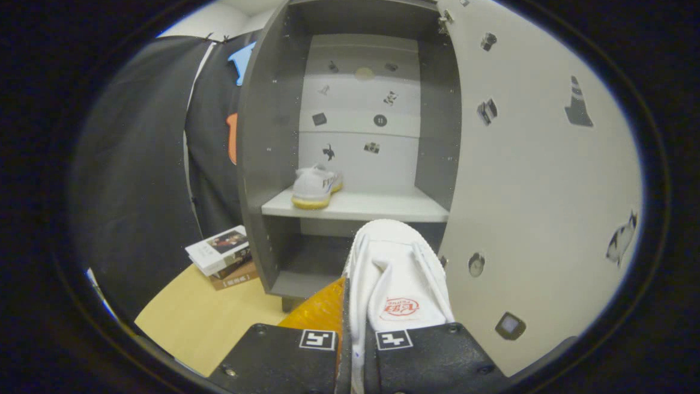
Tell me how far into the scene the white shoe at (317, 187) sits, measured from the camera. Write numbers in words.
Thirty-one centimetres
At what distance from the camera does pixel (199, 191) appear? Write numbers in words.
Seventy-six centimetres
